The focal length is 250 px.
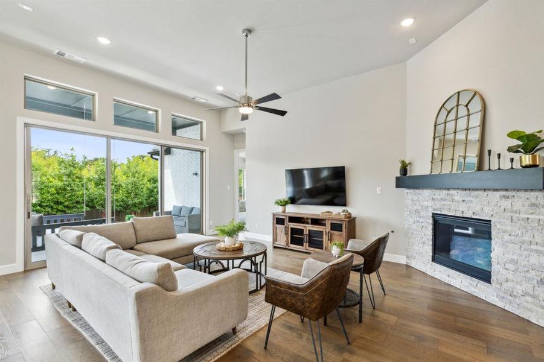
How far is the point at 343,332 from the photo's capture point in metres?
2.32

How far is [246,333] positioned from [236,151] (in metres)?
5.95

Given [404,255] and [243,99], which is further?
[404,255]

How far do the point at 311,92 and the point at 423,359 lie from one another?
5085 mm

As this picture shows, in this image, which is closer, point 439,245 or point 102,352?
point 102,352

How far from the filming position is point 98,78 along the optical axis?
4969 mm

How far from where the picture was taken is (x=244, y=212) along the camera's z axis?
853 centimetres

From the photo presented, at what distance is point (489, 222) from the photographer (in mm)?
3174

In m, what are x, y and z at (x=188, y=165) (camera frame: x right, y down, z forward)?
(-2.23, -0.43, 6.80)

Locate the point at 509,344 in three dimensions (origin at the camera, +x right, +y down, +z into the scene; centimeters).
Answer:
(215, 148, 229)

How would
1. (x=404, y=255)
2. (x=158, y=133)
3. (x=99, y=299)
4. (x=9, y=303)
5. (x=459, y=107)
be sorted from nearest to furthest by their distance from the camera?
1. (x=99, y=299)
2. (x=9, y=303)
3. (x=459, y=107)
4. (x=404, y=255)
5. (x=158, y=133)

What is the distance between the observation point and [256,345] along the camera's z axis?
2277 millimetres

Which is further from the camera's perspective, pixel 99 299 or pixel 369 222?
pixel 369 222

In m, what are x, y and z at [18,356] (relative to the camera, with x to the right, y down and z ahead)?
(-2.11, 1.46, 2.11)

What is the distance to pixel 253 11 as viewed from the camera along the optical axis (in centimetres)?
318

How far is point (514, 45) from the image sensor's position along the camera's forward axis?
291cm

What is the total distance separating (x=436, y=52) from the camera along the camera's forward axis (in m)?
3.95

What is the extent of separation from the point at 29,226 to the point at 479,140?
6.91m

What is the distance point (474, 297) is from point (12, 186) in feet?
22.7

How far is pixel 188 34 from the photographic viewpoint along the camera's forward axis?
365cm

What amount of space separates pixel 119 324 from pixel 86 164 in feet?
13.5

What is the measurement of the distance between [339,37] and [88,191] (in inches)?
205

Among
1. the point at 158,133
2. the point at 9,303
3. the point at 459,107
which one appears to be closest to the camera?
the point at 9,303
